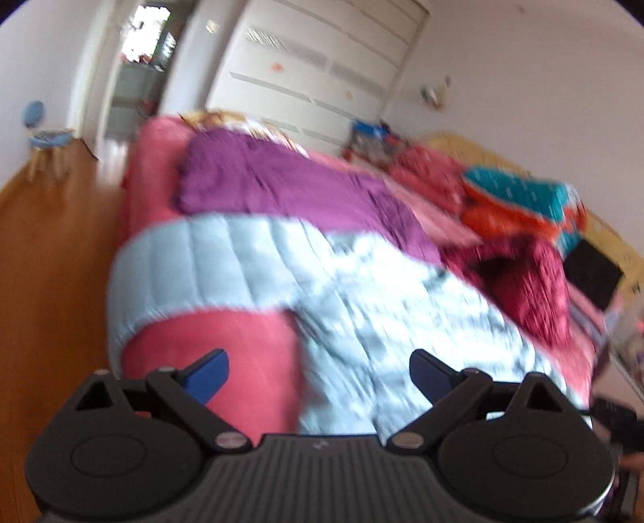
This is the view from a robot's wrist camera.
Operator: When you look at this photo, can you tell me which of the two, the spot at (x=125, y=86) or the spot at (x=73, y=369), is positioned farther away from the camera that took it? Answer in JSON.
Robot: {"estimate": "spot at (x=125, y=86)"}
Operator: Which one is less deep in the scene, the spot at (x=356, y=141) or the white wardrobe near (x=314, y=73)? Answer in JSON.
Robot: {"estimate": "white wardrobe near (x=314, y=73)"}
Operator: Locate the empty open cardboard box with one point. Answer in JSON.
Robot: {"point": null}
